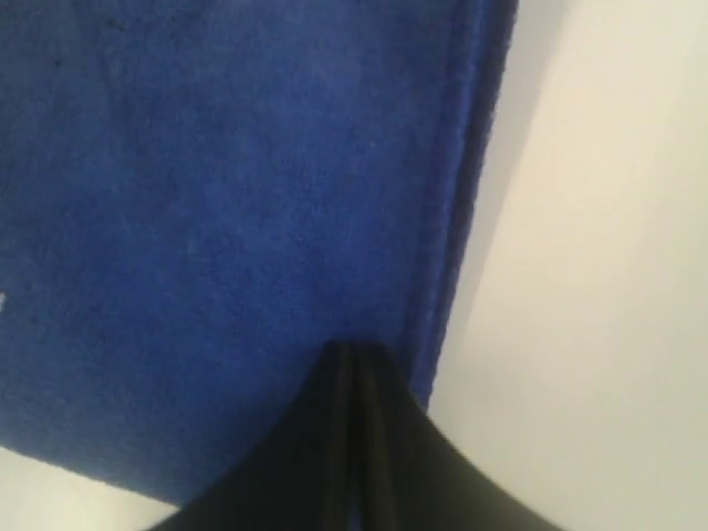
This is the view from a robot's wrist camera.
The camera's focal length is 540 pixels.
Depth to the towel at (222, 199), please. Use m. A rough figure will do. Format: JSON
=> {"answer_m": 0.12}
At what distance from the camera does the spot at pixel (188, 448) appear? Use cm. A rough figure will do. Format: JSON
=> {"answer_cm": 13}
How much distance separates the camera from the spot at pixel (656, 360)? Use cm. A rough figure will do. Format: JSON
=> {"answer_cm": 12}
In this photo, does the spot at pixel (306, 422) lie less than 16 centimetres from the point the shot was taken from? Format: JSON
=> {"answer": true}
